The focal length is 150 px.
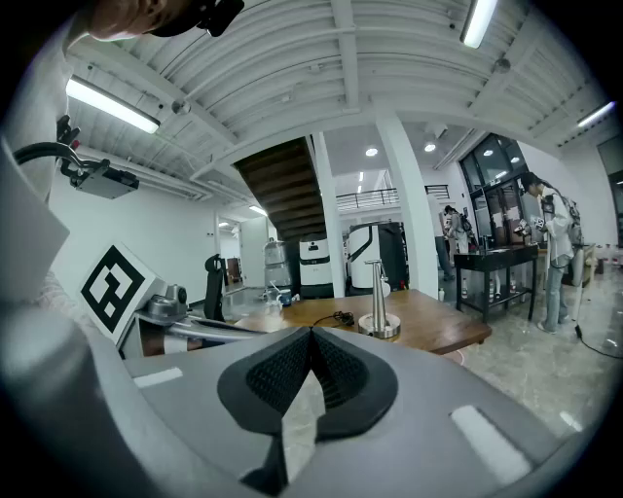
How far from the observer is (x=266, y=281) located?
266.8 cm

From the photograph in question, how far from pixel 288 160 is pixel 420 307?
7.896 ft

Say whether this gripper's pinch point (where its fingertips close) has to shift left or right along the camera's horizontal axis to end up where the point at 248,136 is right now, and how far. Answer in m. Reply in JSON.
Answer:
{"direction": "left", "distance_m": 0.825}

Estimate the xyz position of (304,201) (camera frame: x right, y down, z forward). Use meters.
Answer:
(-0.134, -0.920, 2.634)

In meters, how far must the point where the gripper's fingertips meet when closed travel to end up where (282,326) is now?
0.557

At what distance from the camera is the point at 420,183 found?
1.121 meters

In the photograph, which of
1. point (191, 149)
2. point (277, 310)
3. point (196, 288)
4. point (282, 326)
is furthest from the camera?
point (196, 288)

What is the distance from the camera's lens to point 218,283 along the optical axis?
3.390 ft

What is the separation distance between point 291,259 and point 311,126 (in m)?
2.043

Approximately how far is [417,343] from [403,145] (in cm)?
167.5

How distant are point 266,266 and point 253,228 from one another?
5.124 feet

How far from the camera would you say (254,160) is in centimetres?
197.2

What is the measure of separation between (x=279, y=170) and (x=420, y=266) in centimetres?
228.4

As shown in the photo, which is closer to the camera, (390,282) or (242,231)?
(390,282)

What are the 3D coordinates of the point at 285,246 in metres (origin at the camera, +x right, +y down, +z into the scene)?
(-0.460, -0.088, 2.597)

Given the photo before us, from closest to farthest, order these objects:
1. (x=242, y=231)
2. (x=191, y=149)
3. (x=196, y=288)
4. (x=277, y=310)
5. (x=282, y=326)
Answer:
(x=282, y=326) < (x=277, y=310) < (x=191, y=149) < (x=196, y=288) < (x=242, y=231)

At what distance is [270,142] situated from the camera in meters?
1.609

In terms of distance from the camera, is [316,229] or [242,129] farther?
[316,229]

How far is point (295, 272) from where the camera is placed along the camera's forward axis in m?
2.654

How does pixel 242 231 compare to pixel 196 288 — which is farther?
pixel 242 231

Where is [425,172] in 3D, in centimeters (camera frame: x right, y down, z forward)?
(529.6, -366.2, 531.9)

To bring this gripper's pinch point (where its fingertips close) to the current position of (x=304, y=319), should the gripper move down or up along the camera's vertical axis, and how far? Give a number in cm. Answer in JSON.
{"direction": "down", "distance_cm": 25.8}

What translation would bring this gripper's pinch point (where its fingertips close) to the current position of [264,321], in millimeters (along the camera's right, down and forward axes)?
(-218, 281, 539)

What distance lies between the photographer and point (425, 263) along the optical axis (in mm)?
1124

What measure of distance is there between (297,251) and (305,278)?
2.169 feet

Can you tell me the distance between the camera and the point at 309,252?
226.9 cm

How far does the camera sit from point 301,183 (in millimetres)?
2370
